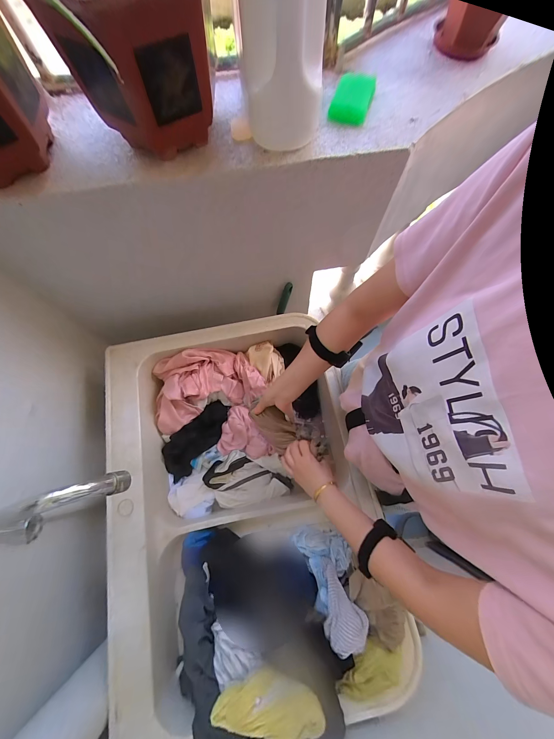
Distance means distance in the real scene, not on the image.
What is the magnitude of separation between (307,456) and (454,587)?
0.297 metres

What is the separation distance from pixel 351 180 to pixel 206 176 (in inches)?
10.16

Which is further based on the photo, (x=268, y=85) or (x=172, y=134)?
(x=172, y=134)

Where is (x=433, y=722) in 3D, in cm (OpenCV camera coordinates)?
(27.6, 62.4, 47.6)

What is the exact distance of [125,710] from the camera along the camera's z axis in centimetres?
49.3

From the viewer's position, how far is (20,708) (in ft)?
1.403

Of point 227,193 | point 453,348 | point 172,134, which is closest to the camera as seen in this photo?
point 453,348

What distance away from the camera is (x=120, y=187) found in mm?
437

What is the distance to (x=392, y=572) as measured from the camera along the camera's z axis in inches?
13.82

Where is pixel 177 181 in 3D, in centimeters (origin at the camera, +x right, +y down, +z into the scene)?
(-16.1, -30.5, 43.7)

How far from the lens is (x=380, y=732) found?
18.78 inches

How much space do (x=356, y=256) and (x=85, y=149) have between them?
573mm

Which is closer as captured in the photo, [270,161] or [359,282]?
[270,161]

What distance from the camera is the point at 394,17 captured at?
1.737ft

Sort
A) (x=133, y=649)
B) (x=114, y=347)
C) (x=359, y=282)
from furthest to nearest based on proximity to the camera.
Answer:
(x=359, y=282) → (x=114, y=347) → (x=133, y=649)

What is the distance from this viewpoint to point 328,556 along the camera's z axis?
0.575 metres

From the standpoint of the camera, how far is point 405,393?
1.040ft

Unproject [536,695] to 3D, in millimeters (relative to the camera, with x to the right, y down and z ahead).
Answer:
(194, 244, 201)

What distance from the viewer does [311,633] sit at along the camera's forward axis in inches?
20.72

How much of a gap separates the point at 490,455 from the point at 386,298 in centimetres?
24.6

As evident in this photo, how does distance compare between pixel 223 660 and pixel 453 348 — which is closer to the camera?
pixel 453 348

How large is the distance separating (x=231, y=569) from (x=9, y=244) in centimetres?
79.6

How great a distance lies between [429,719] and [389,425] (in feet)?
1.900
